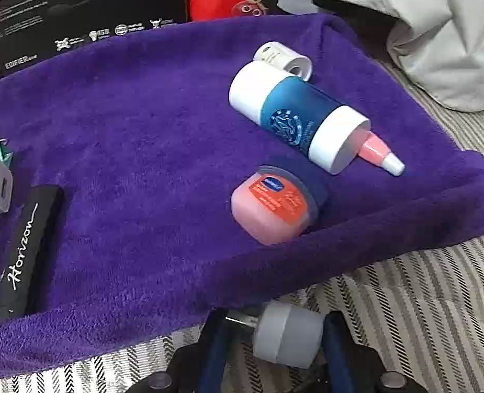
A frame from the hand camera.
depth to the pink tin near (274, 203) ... 13 cm
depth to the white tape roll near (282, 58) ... 20 cm
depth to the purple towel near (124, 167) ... 17 cm
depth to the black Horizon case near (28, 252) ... 12 cm
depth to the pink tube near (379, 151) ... 17 cm
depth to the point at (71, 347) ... 9 cm
